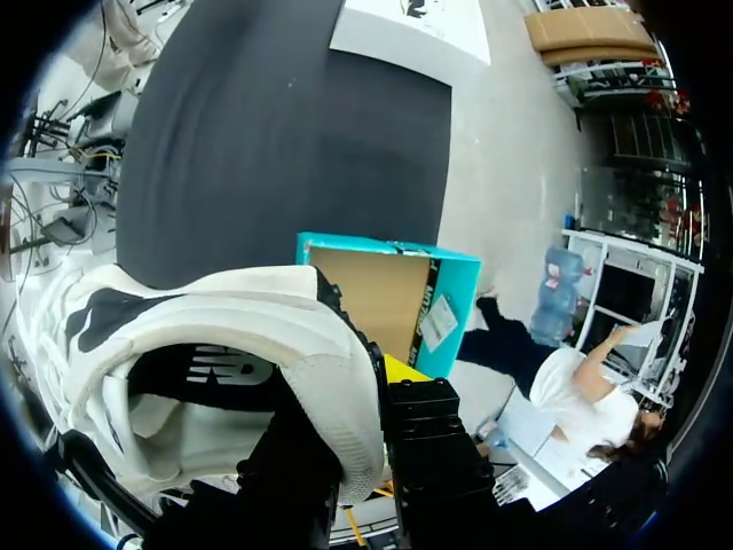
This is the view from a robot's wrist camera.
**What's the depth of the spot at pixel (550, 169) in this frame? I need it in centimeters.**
Roughly 169.5 cm from the viewpoint.

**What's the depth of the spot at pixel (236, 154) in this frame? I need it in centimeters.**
Roughly 35.0 cm from the viewpoint.

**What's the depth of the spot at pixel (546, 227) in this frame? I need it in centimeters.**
Roughly 182.3 cm from the viewpoint.

